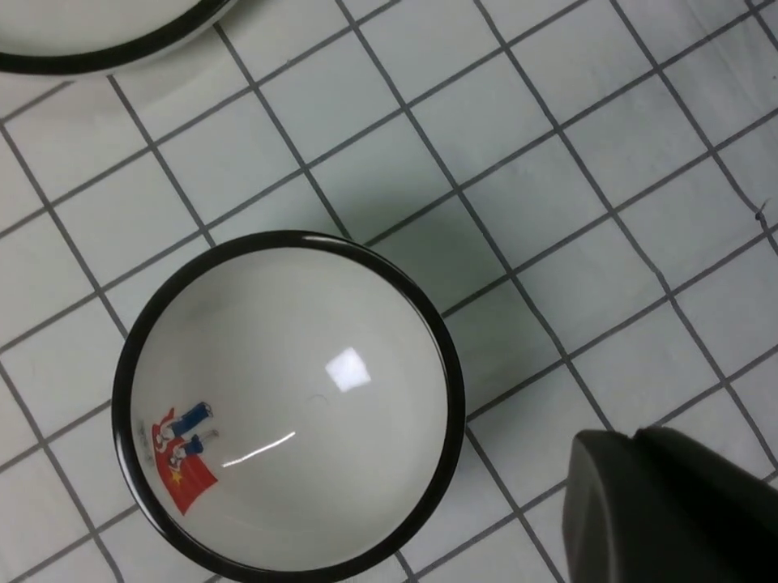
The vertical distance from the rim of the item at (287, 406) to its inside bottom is 4.5 cm.
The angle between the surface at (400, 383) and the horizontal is 55°.
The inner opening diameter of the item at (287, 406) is 10.5 cm.
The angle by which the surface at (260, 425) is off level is 7°.
